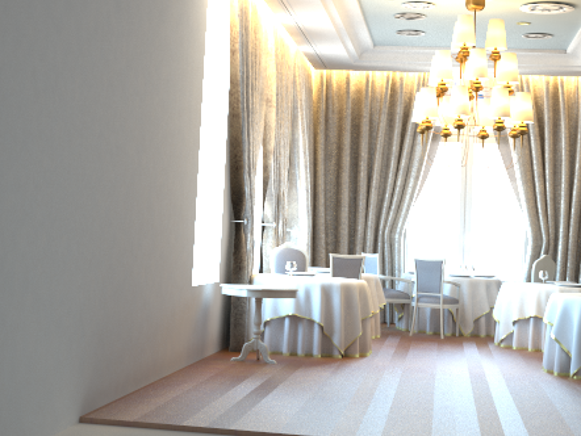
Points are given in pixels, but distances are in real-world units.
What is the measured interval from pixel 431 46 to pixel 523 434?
407 inches

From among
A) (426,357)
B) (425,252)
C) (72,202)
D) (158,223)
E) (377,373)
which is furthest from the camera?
(425,252)

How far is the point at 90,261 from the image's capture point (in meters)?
8.09

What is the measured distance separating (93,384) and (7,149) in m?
2.49

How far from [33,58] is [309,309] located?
681cm

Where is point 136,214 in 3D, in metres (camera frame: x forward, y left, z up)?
(9.23, 1.22, 0.03)

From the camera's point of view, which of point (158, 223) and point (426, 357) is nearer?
point (158, 223)

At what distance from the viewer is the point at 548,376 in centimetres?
1238

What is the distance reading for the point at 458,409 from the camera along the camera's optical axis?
9.54m

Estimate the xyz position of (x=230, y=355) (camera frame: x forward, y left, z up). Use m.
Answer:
(12.67, 0.65, -1.46)

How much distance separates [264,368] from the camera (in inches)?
457

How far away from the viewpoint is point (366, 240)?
61.9ft

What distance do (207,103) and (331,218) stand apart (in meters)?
6.73

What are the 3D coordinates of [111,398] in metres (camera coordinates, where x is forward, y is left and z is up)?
(8.82, 1.34, -1.34)

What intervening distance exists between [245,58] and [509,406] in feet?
16.9

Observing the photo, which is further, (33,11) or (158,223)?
(158,223)

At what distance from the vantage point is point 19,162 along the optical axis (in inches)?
260

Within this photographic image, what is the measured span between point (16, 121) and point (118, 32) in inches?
83.3

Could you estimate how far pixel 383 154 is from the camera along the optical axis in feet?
62.8

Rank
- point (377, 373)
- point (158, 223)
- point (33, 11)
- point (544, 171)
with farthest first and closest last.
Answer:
point (544, 171)
point (377, 373)
point (158, 223)
point (33, 11)

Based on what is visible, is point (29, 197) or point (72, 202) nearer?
point (29, 197)

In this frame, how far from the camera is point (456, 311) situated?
16.9 metres

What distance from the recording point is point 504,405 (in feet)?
32.6
